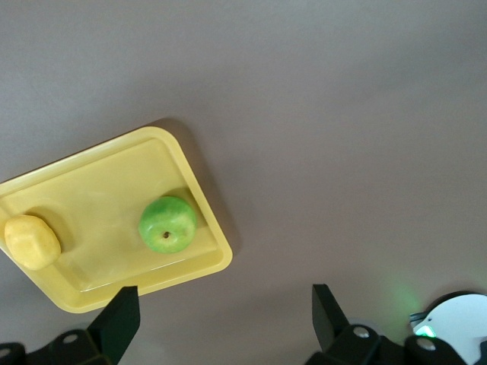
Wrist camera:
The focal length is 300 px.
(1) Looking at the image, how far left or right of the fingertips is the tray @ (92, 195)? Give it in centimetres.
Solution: 22 cm to the left
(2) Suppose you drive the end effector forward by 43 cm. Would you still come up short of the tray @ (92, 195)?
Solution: No
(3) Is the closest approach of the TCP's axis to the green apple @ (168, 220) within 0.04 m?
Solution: No
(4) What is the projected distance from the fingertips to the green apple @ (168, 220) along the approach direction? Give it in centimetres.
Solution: 23 cm
